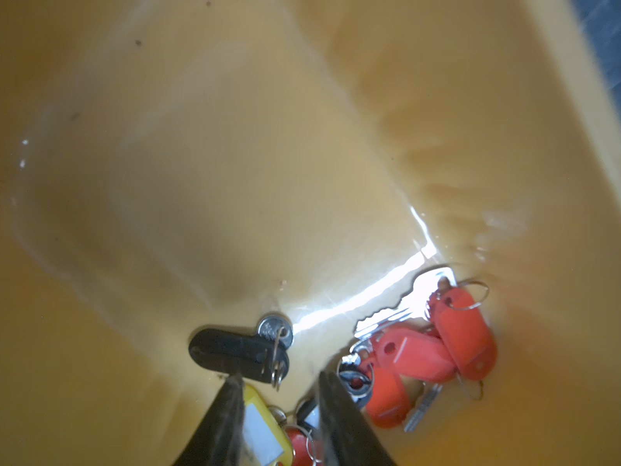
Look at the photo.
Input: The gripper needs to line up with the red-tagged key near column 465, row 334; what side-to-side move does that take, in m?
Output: Right 0.090 metres
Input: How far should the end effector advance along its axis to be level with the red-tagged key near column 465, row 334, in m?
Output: Approximately 0.030 metres
